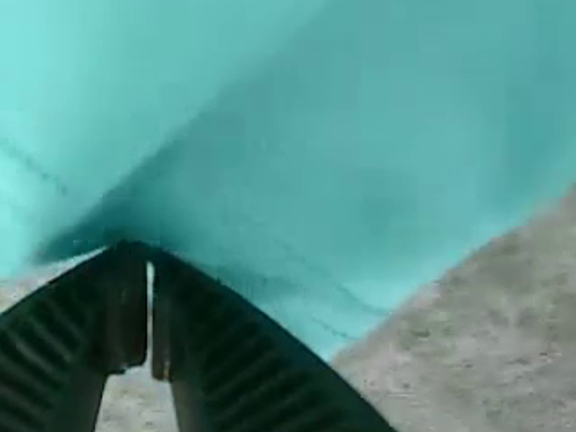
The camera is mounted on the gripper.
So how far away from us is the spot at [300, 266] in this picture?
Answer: 15.3 cm
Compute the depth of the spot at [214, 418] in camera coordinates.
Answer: 9.7 cm
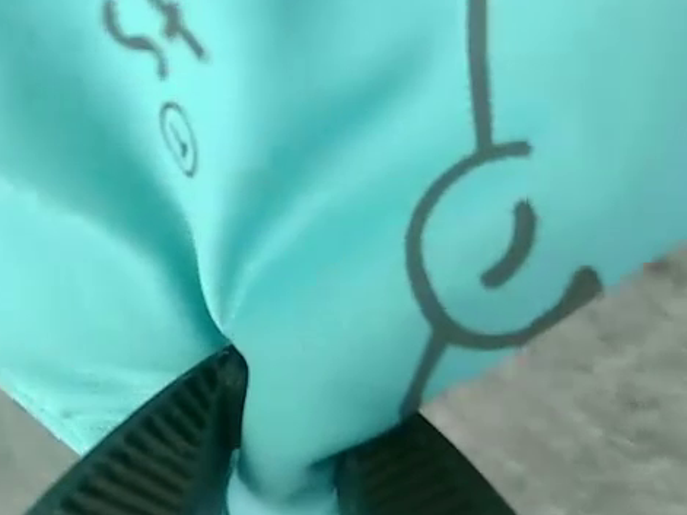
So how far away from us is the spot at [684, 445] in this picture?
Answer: 18.1 cm
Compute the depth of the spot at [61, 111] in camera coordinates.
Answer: 12.3 cm
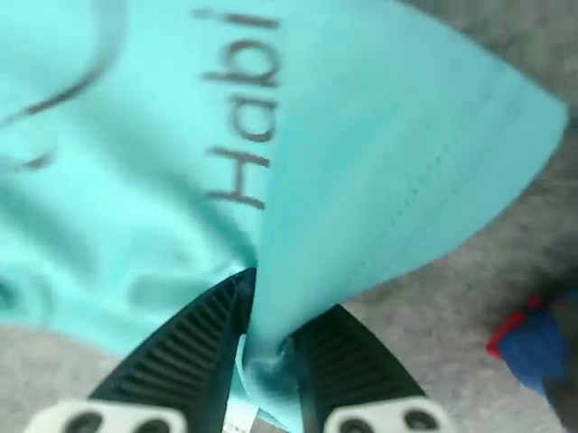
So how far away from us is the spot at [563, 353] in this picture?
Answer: 11.4 cm
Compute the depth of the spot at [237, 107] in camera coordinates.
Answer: 11.8 cm
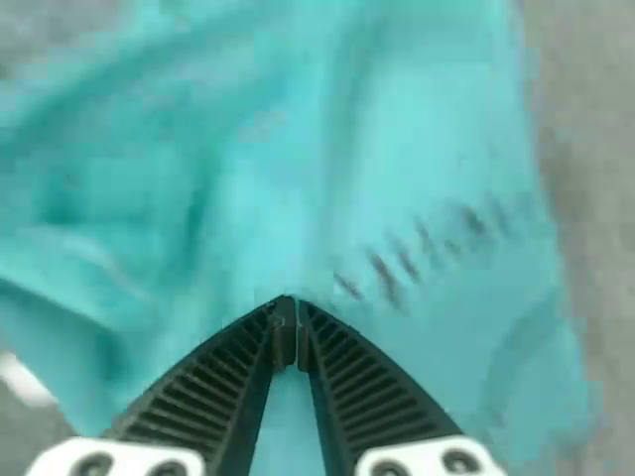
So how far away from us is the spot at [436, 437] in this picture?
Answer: 8.1 cm
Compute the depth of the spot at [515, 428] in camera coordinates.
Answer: 14.6 cm
